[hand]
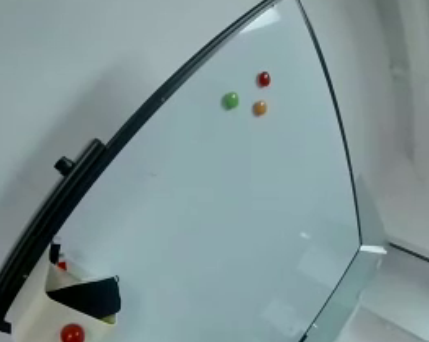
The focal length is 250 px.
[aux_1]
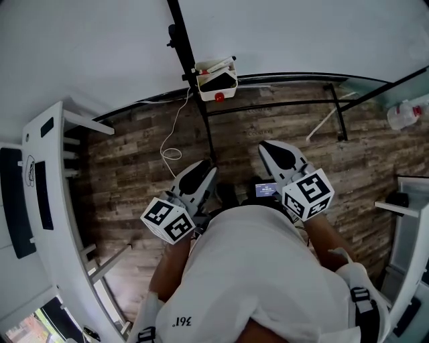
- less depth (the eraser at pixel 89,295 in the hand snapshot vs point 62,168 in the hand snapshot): The eraser at pixel 89,295 in the hand snapshot.
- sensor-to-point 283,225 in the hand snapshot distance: 66.0 cm.
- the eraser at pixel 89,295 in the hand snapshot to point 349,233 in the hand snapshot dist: 109.9 cm.
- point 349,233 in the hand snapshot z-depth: 102.8 cm.
